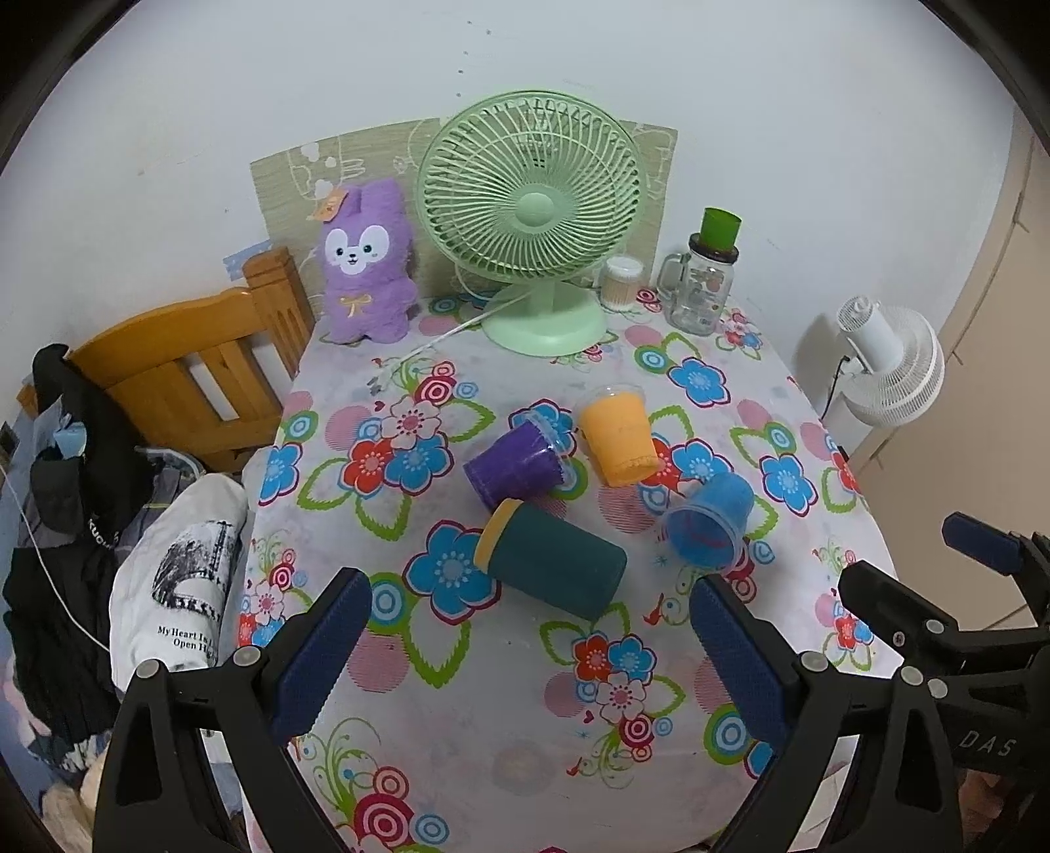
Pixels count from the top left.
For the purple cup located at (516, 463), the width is 7.3 centimetres.
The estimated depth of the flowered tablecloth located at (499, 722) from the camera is 26.3 centimetres.
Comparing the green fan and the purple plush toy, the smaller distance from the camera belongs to the green fan.
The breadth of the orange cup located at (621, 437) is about 6.2 centimetres.
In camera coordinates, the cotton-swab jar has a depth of 53.9 centimetres.
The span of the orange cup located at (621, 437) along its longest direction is 9.1 centimetres.
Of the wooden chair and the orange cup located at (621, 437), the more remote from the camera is the wooden chair.
